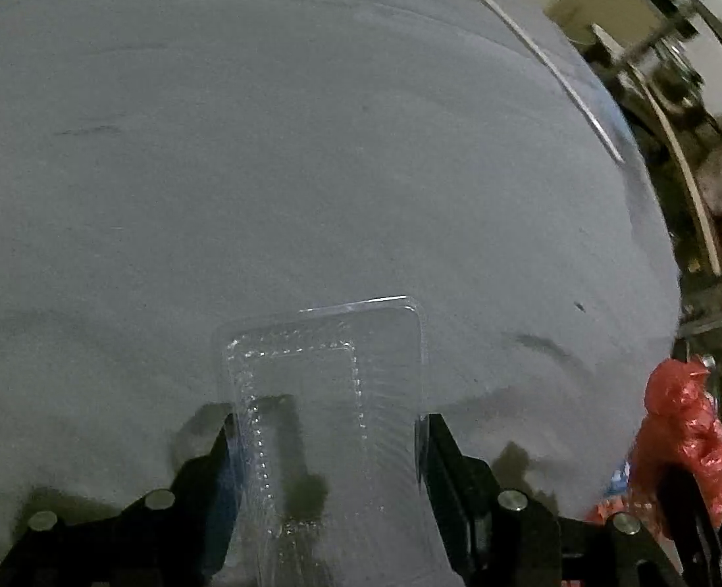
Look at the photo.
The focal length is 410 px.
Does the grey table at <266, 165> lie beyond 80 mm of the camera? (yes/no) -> Yes.
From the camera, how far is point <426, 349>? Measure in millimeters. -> About 203 mm.
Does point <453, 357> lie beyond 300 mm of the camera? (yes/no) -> No.
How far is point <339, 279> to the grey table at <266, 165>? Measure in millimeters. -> About 72 mm.
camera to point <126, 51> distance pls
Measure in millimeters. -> About 190 mm.
